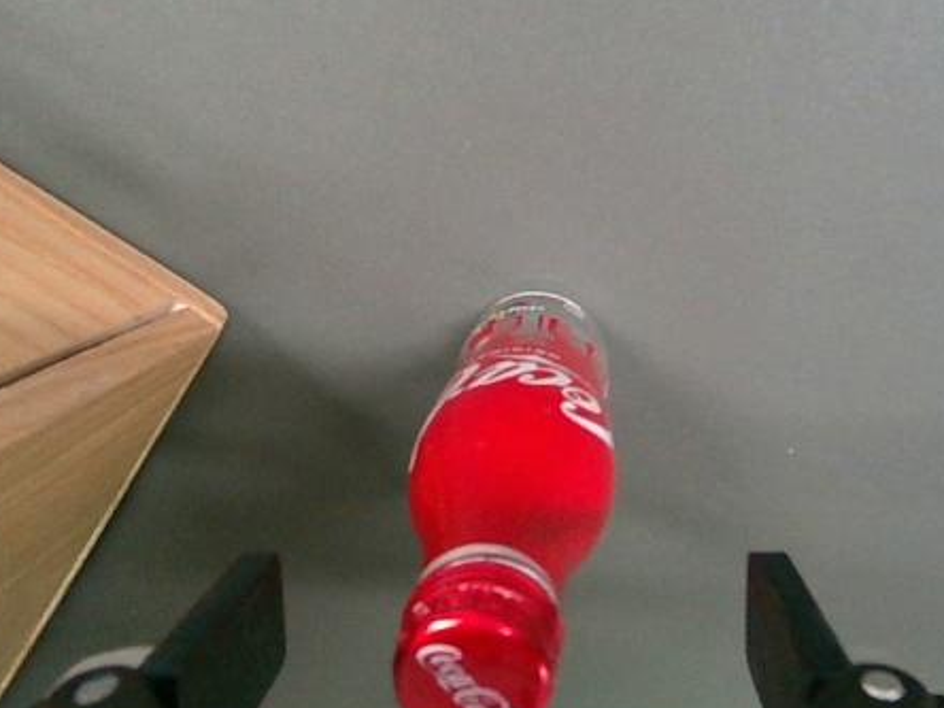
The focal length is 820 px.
the coke bottle located at <507, 481> ahead of fingertips along the approach axis = 3 cm
